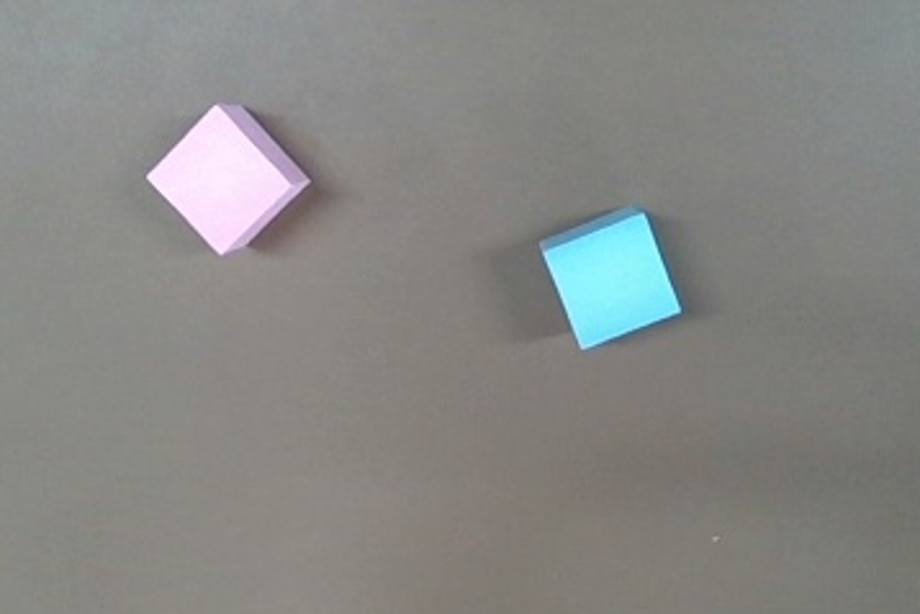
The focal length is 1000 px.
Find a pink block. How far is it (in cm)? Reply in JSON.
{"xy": [230, 178], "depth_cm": 56.4}
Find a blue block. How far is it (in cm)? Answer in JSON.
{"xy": [605, 263], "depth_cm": 55.6}
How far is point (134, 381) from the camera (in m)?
0.660
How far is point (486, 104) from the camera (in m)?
0.600
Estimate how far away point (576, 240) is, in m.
0.555
